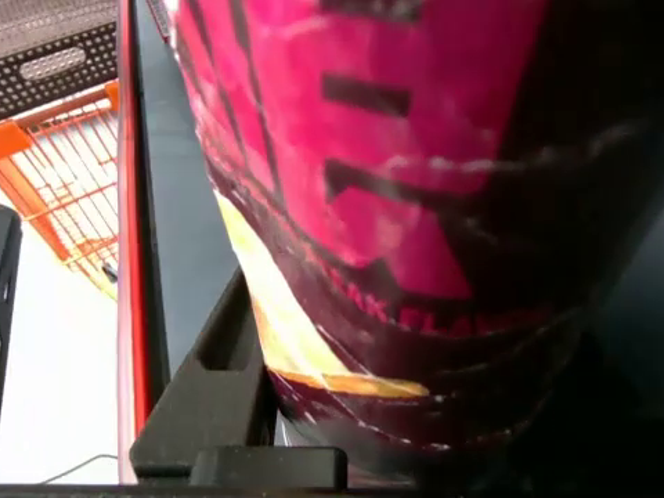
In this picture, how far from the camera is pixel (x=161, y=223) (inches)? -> 8.8 in
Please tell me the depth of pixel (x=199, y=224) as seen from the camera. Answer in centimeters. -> 22.0 cm
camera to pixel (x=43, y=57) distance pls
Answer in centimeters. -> 58.7 cm
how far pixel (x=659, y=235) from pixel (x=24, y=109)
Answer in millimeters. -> 720 mm
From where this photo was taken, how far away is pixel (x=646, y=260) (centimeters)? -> 17.3 cm
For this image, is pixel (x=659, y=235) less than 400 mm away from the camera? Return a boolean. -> true
